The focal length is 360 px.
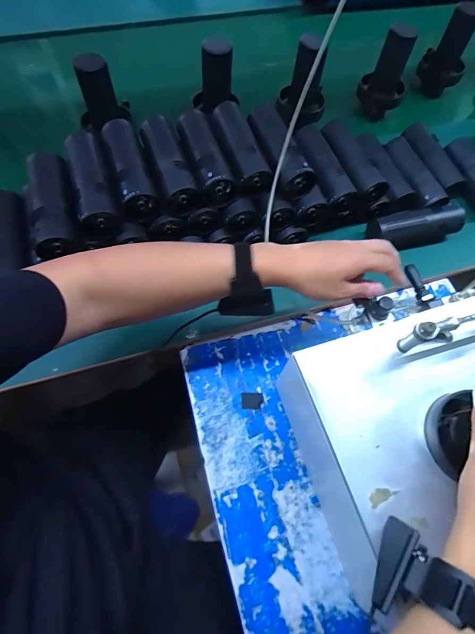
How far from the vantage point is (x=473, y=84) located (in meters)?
0.982

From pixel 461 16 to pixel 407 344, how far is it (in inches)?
30.63

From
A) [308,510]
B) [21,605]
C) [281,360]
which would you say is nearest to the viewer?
[21,605]

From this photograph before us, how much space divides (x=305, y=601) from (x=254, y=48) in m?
1.315

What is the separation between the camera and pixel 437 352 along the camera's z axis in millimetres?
437

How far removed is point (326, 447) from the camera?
1.735ft

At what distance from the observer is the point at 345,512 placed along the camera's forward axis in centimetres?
50.2

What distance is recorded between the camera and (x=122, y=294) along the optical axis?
1.289ft

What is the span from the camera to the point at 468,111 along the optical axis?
38.90 inches

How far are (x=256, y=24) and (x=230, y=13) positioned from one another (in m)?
0.087

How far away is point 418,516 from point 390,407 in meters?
0.109

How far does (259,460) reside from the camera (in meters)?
0.530

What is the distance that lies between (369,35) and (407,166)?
58.4cm

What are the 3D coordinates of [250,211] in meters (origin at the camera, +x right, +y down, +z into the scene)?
(0.021, -0.168, 0.579)

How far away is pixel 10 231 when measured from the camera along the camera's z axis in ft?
1.853

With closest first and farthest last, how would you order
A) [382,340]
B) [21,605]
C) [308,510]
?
1. [21,605]
2. [382,340]
3. [308,510]

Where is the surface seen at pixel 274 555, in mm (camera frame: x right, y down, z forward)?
(50, 316, 484)

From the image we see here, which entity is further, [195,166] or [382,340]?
[195,166]

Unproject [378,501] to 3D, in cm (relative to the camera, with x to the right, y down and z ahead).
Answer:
(14.4, 18.8, 37.1)

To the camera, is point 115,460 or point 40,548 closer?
point 40,548

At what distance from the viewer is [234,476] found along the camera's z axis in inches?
20.45

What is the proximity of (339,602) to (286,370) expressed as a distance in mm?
307

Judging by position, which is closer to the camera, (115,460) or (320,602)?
(320,602)
